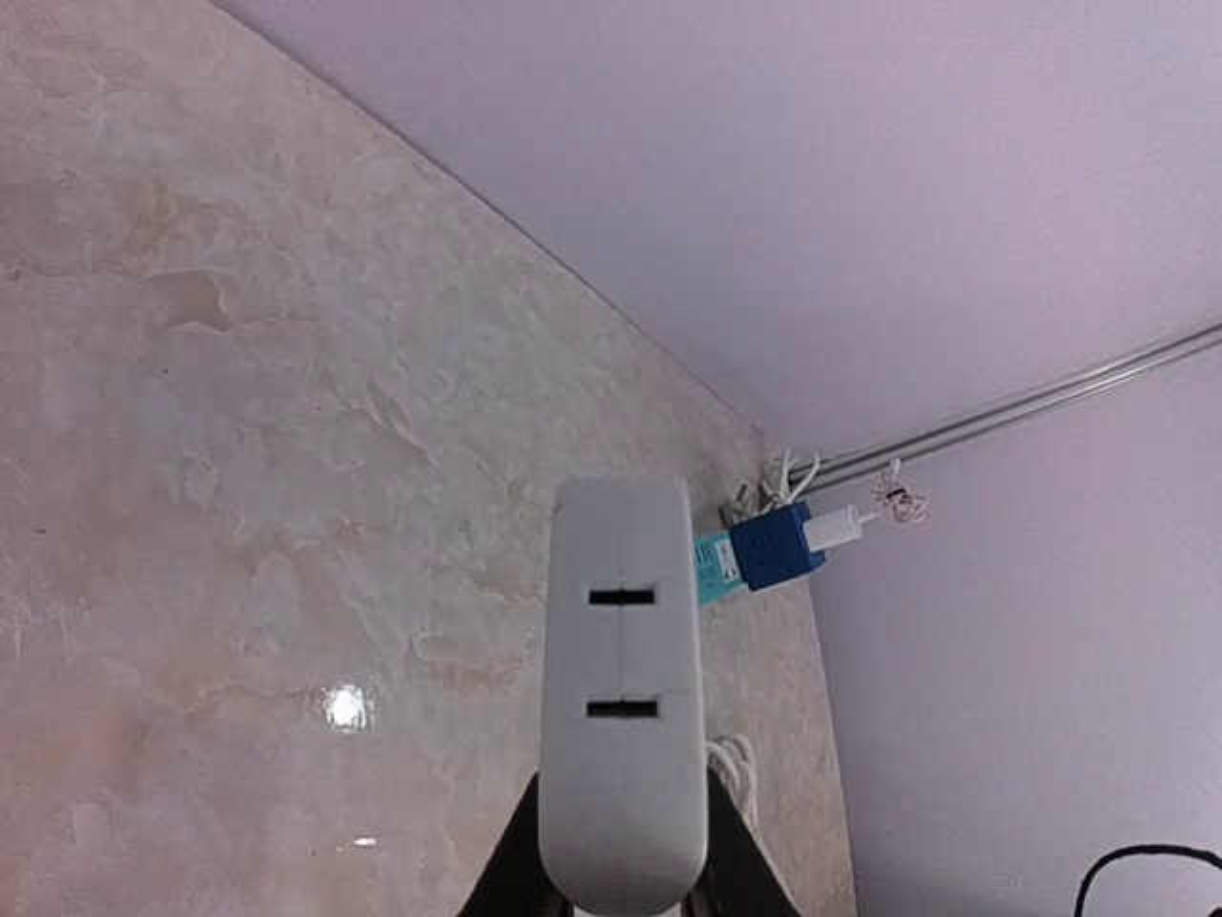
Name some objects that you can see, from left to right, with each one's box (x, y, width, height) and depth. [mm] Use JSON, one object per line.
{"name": "white power adapter", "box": [538, 480, 170, 437], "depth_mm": 56}
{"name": "blue box", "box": [729, 502, 98, 90], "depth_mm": 549}
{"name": "metal pipe", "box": [802, 319, 420, 176], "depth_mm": 774}
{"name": "white cable", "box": [873, 458, 55, 65], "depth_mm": 540}

